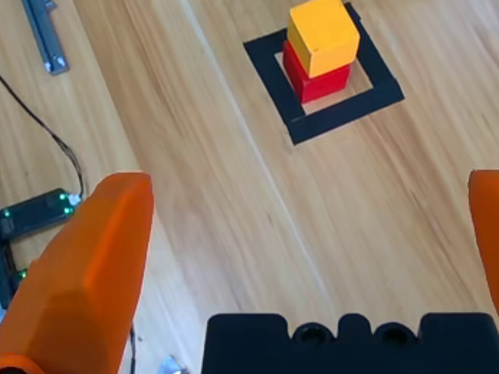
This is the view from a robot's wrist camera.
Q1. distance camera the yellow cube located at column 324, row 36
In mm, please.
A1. Roughly 401 millimetres from the viewpoint.

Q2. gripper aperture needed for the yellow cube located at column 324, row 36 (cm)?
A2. Close to 4.6 centimetres.

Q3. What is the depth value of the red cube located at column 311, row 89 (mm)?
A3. It's roughly 448 millimetres from the lens.

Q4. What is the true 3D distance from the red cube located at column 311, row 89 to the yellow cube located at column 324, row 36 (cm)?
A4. They're about 5.8 centimetres apart.

